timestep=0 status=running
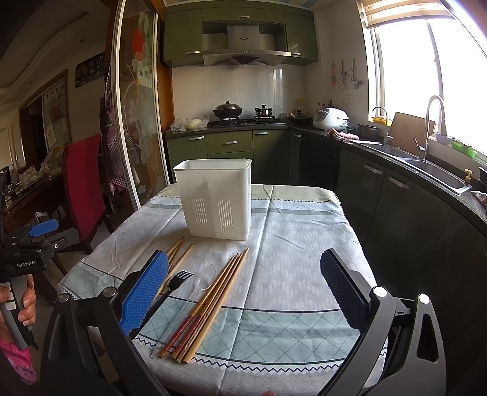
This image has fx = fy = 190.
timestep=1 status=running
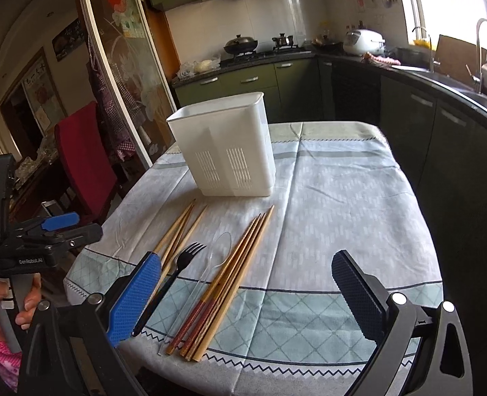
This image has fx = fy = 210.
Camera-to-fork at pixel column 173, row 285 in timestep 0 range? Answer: 0.9ft
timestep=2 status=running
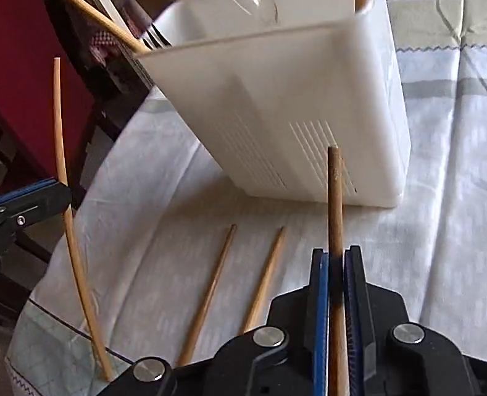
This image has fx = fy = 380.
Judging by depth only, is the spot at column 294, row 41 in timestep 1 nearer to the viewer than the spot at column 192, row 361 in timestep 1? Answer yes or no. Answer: no
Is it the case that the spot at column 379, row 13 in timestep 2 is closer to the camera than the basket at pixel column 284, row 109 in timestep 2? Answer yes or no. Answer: yes
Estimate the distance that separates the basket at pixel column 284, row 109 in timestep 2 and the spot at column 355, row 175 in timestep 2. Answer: 0.2ft
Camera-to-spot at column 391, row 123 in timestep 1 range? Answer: 2.7ft
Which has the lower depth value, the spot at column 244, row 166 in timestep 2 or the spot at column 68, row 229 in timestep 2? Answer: the spot at column 68, row 229 in timestep 2
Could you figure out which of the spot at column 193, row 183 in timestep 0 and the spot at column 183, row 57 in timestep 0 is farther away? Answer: the spot at column 183, row 57 in timestep 0
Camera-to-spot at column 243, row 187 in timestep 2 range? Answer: 1.0ft
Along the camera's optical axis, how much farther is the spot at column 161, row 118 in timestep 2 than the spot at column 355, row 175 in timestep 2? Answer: 0.7ft
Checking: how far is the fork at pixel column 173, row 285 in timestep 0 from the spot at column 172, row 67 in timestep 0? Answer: 8.0ft
